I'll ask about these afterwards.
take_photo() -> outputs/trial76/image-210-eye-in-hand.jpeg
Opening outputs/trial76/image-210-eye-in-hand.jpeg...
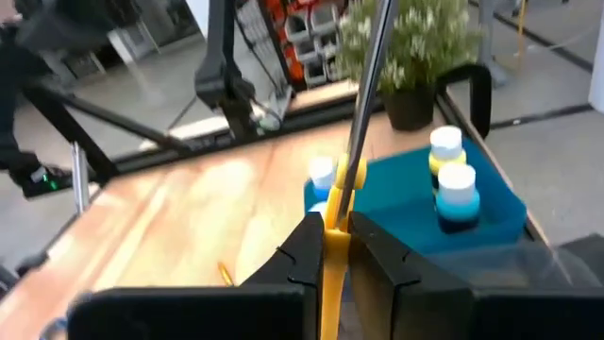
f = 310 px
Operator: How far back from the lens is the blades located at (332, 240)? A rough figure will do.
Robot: Depth: 9 cm.
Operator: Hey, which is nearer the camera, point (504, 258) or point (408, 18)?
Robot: point (504, 258)
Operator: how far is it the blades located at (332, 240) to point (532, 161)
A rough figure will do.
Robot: Roughly 166 cm in a straight line.
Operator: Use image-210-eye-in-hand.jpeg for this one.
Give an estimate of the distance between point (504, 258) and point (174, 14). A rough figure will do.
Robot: About 580 cm.
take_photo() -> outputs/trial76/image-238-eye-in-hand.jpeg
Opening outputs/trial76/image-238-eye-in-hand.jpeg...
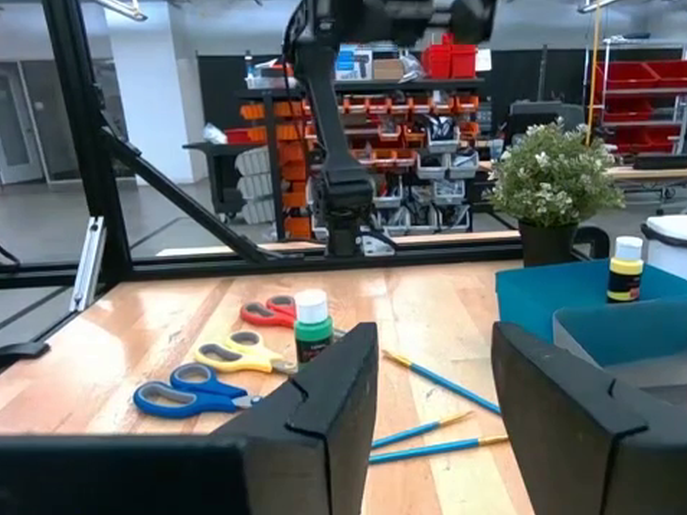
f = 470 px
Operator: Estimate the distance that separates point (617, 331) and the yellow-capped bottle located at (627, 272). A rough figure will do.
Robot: It comes to 11 cm.
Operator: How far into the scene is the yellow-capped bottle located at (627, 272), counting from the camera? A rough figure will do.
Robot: Looks like 48 cm.
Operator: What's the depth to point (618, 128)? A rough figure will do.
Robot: About 350 cm.
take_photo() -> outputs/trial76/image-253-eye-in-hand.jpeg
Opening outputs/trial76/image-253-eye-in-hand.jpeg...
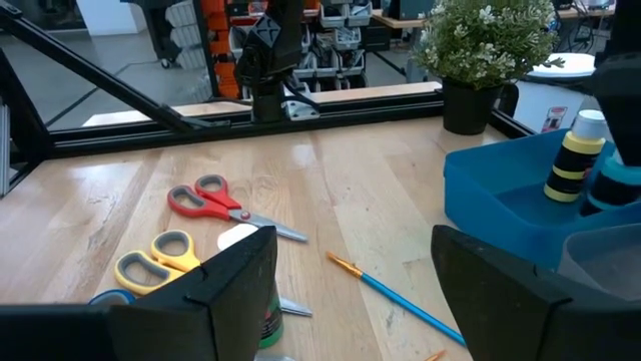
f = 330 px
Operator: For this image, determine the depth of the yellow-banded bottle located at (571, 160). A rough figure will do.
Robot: About 34 cm.
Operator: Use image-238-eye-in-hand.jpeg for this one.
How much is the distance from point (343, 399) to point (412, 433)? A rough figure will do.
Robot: I'd say 32 cm.
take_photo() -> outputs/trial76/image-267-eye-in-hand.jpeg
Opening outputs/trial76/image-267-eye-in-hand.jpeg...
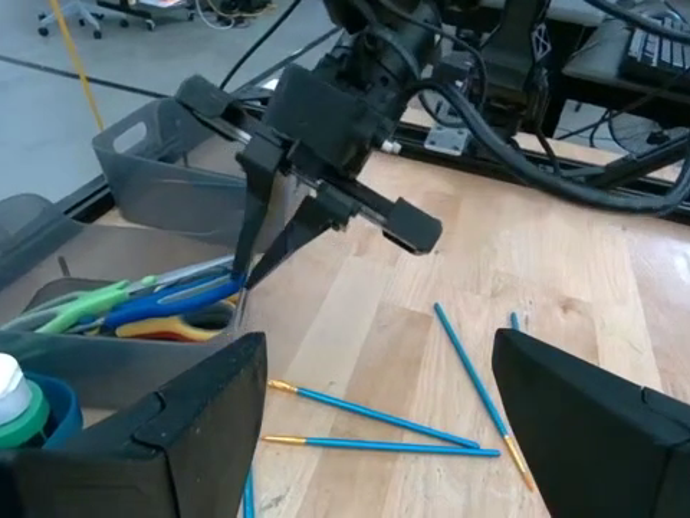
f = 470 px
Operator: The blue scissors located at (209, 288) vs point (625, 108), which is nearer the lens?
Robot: Closer: the blue scissors located at (209, 288)
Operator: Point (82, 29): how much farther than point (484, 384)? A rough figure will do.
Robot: About 325 cm further away.
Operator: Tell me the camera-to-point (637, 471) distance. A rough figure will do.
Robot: It's about 6 cm away.
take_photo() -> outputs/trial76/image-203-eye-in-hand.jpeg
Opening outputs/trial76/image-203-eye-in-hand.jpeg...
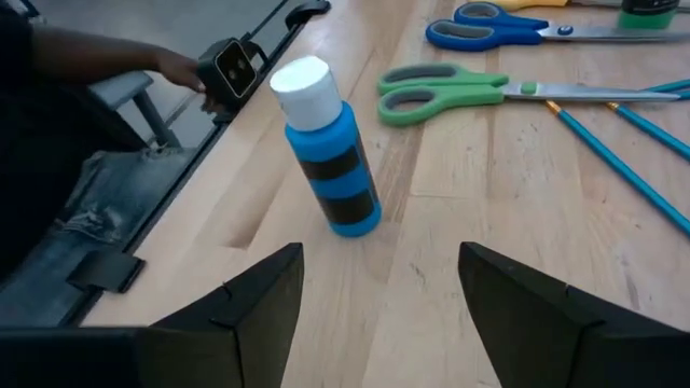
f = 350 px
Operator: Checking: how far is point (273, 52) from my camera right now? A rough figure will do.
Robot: Its depth is about 41 cm.
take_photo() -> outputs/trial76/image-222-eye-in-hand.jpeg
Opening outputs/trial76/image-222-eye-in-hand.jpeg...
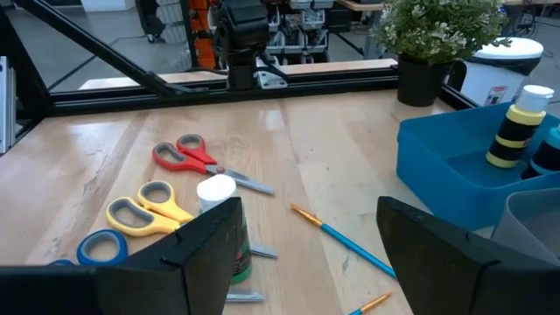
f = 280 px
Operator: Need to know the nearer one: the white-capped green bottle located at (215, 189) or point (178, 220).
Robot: The white-capped green bottle located at (215, 189) sits closer.
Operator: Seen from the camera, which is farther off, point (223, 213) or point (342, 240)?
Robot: Point (342, 240) is more distant.
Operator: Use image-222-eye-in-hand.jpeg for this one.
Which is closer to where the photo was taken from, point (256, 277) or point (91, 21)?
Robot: Looks like point (256, 277).
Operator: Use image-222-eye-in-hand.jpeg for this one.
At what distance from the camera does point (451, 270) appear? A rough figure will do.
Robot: It's about 7 cm away.
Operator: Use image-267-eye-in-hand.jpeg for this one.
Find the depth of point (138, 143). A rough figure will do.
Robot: Somewhere near 49 cm.
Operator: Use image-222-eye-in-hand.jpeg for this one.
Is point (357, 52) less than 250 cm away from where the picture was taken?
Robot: no
